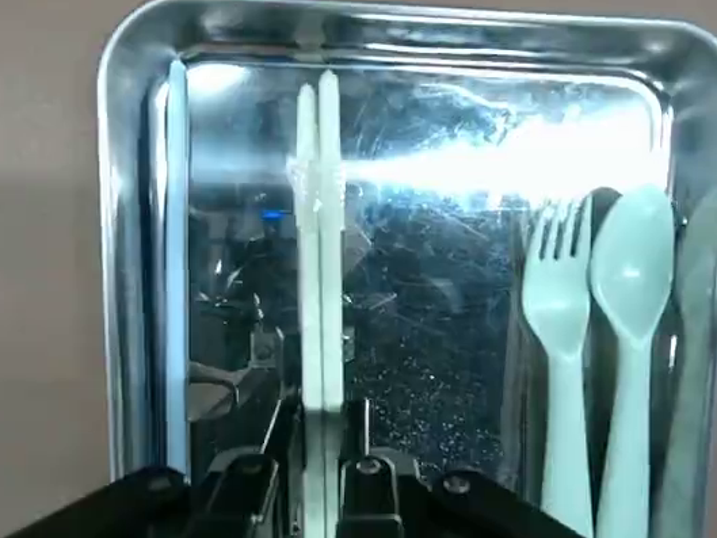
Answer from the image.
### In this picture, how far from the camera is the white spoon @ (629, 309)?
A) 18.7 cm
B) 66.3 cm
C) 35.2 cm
A) 18.7 cm

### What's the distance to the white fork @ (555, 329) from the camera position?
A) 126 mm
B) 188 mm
B) 188 mm

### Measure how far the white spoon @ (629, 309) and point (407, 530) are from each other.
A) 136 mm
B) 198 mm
A) 136 mm

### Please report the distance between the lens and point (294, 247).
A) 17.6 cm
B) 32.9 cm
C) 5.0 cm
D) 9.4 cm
A) 17.6 cm

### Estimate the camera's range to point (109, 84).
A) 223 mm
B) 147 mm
B) 147 mm

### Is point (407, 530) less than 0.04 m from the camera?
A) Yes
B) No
B) No

